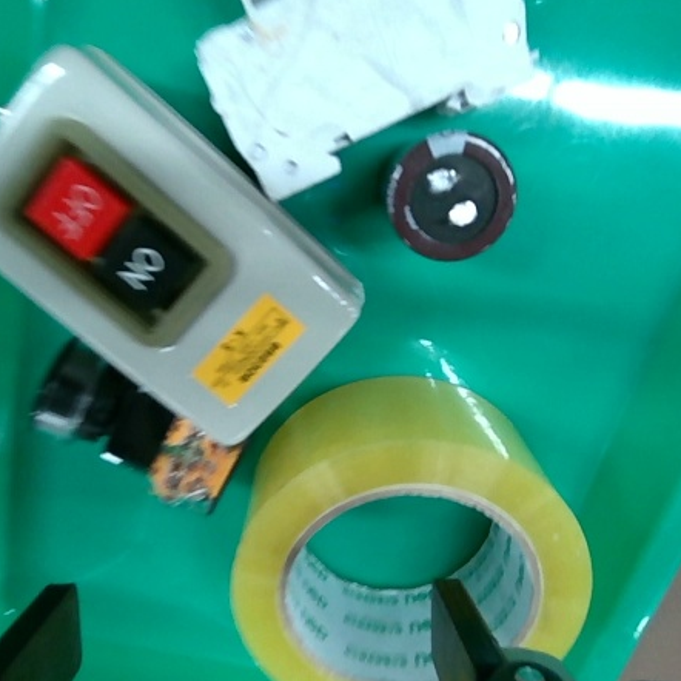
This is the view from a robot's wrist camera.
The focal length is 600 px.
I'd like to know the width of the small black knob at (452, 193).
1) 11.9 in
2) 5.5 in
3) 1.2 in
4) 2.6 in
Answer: 3
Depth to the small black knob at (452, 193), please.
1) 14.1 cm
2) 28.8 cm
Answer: 1
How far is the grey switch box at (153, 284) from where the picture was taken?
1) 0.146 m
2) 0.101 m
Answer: 1
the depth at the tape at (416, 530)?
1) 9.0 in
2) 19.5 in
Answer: 1
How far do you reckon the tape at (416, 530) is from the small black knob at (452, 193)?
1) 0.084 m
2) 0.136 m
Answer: 2
